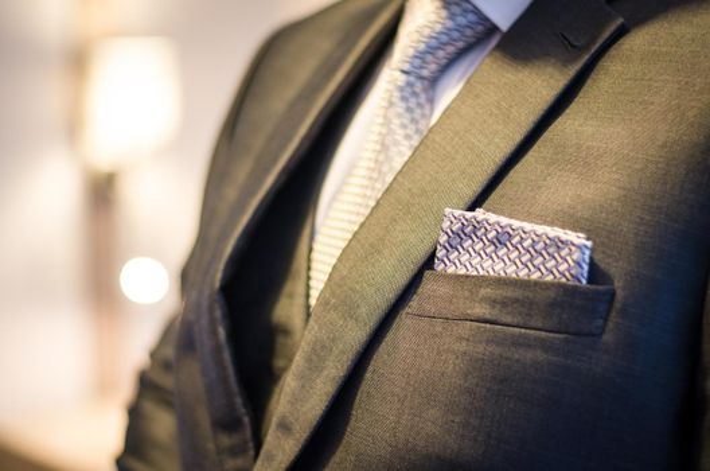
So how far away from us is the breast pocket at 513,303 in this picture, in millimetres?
621 millimetres
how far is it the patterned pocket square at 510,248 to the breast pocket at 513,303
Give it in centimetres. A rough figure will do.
3 centimetres
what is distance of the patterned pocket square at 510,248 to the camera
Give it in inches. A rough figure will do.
25 inches
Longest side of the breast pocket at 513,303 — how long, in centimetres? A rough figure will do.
10 centimetres
